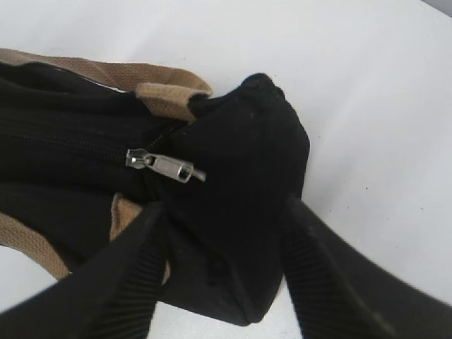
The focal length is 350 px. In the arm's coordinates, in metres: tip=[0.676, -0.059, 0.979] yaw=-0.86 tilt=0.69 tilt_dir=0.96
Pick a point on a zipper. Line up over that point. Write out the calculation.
Zipper: pixel (70, 141)
Where the gripper would land: (263, 236)
Offset right in the image ≈ -0.076 m
Offset up in the image ≈ 0.042 m
Image right, in the arm's axes = (cos(yaw), sin(yaw)) = (cos(-0.86), sin(-0.86)) = (0.652, -0.758)
Image up, in the arm's axes = (-sin(yaw), cos(yaw)) = (0.758, 0.652)
Move = offset right * image right + offset up * image up = -0.076 * (0.652, -0.758) + 0.042 * (0.758, 0.652) = (-0.018, 0.085) m
New position = tip + move = (0.676, -0.059) + (-0.018, 0.085) = (0.658, 0.026) m
Length of the move = sqrt((-0.018)^2 + 0.085^2) = 0.087 m
Lined up already (within 0.02 m)? 0.087 >= 0.02, so no
